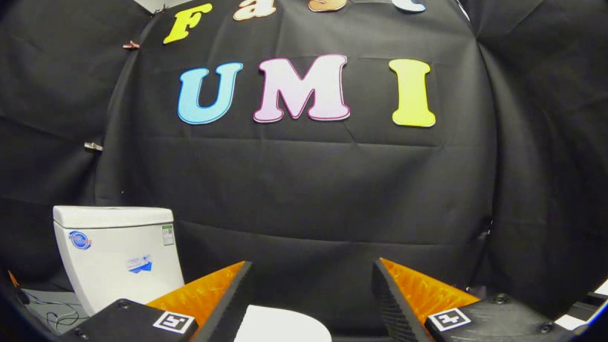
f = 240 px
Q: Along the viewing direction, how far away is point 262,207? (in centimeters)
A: 81.4 centimeters
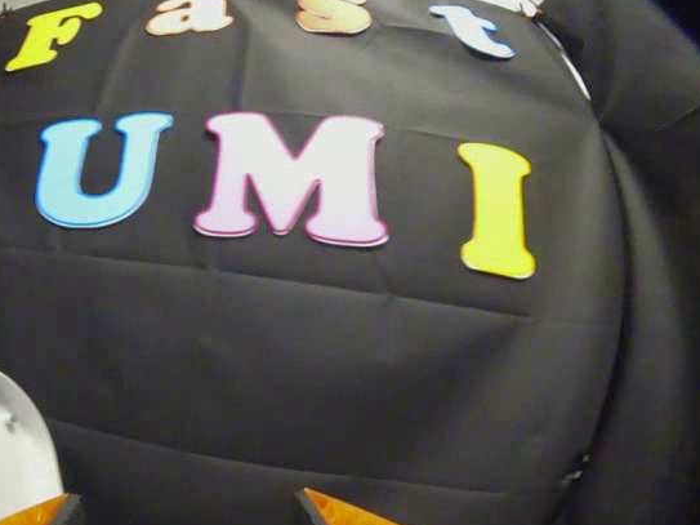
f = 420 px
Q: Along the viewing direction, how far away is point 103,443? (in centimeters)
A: 61.1 centimeters
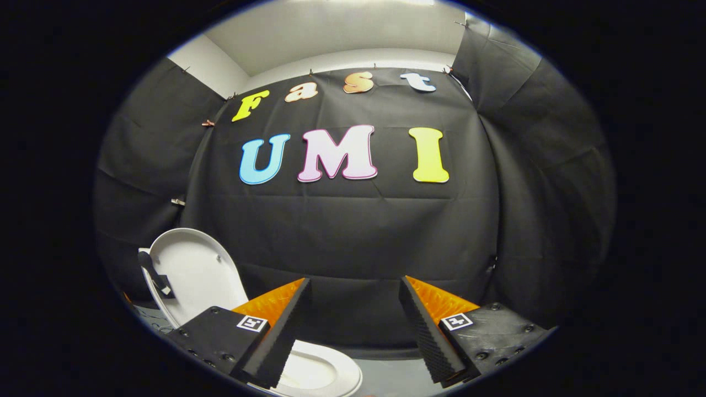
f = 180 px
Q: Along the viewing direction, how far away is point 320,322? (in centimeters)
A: 60.1 centimeters
